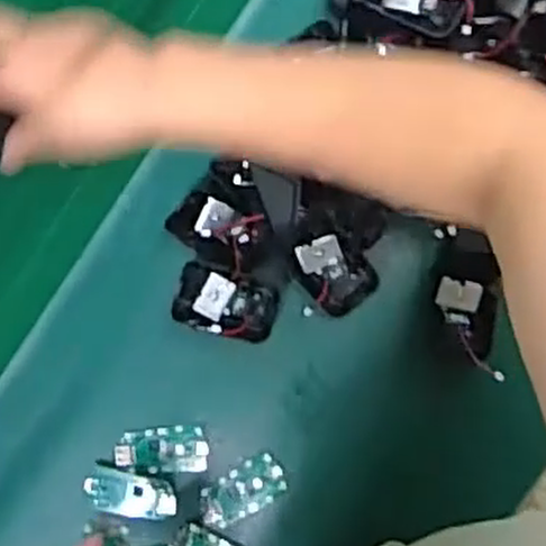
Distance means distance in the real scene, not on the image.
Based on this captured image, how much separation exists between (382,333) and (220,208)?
145 mm

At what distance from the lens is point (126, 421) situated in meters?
0.624

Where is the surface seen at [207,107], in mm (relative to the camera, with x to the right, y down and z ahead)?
(-33, -81, 423)

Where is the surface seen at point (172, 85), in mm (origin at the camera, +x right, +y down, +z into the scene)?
(-50, -93, 428)

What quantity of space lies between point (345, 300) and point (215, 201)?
0.362 ft

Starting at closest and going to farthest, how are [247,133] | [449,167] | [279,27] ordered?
1. [449,167]
2. [247,133]
3. [279,27]

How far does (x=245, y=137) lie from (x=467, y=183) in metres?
0.110

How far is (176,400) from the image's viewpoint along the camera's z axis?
24.42 inches

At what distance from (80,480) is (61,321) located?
11.5cm

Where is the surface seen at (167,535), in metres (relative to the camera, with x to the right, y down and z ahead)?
(-0.074, 0.184, 0.612)

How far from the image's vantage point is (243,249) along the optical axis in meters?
0.603

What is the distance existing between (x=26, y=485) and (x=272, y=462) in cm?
17.8

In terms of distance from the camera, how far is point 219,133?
1.387ft

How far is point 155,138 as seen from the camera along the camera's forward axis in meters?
0.439

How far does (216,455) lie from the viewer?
61.4 cm

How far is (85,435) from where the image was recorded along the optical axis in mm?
628

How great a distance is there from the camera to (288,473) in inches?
24.17

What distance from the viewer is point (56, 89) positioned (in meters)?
0.456

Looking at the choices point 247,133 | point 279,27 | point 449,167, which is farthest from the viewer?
point 279,27

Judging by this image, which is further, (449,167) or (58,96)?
(58,96)

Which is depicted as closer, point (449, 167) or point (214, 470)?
point (449, 167)

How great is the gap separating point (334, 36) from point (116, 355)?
270 mm

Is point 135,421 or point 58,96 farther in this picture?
point 135,421
